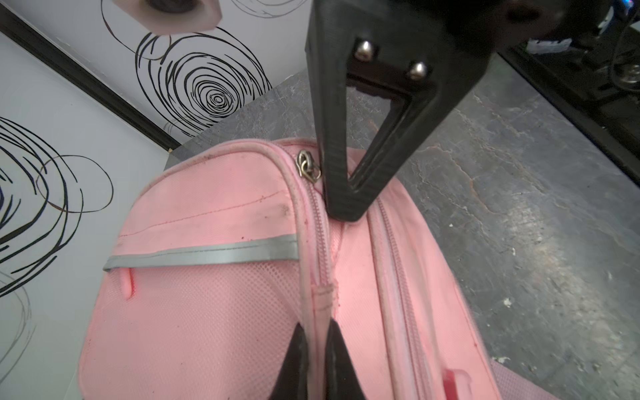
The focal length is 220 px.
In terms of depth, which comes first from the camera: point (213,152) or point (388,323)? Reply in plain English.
It looks like point (388,323) is nearer.

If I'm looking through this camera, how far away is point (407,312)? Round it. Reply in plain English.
0.10 metres.

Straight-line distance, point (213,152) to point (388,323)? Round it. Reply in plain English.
The distance is about 0.13 metres.

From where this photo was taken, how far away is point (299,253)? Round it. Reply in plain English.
Depth: 0.09 metres.

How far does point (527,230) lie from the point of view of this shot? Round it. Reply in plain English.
Maybe 0.19 metres.

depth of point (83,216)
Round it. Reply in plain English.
Approximately 0.45 metres.

